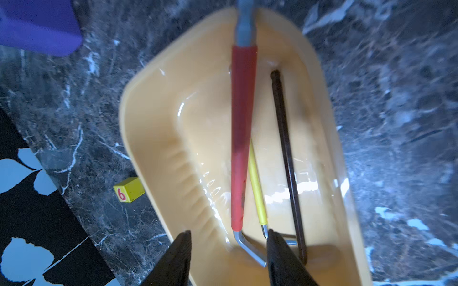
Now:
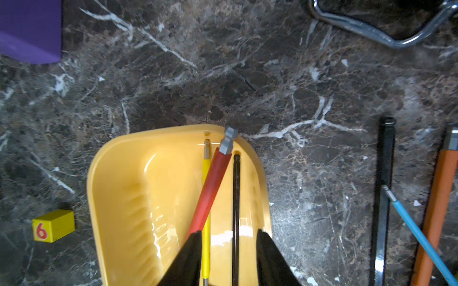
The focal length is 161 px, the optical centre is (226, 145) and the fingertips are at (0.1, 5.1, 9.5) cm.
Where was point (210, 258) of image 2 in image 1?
[266, 206]
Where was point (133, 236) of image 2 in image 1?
[182, 192]
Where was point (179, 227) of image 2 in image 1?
[227, 180]
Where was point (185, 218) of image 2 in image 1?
[231, 171]
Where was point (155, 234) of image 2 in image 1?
[205, 189]
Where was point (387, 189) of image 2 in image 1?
out of view
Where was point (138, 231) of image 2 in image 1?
[187, 187]
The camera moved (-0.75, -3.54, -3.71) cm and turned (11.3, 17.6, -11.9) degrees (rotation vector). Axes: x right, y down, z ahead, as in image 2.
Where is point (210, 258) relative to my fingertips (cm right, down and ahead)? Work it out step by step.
Match in image 1: (266, 206)
Lens distortion: small, but non-square pixels can throw off triangulation
Estimated depth ≈ 21.0 cm
Right of the camera ≈ -2.1 cm
Down from the camera ≈ 13.7 cm
Offset = (right, down, depth) − fingertips = (-2.1, 13.7, 21.0) − (0.1, 5.1, 9.5) = (-2.2, 8.6, 11.5) cm
Is that point where the fingertips would close? no
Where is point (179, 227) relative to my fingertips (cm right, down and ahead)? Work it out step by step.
Match in image 1: (227, 180)
Lens distortion: small, but non-square pixels can throw off triangulation
Estimated depth ≈ 21.4 cm
Right of the camera ≈ -6.2 cm
Down from the camera ≈ 10.1 cm
Offset = (right, down, depth) − fingertips = (-6.2, 10.1, 21.4) − (0.1, 5.1, 9.5) = (-6.3, 5.0, 11.9) cm
Is that point where the fingertips would close? no
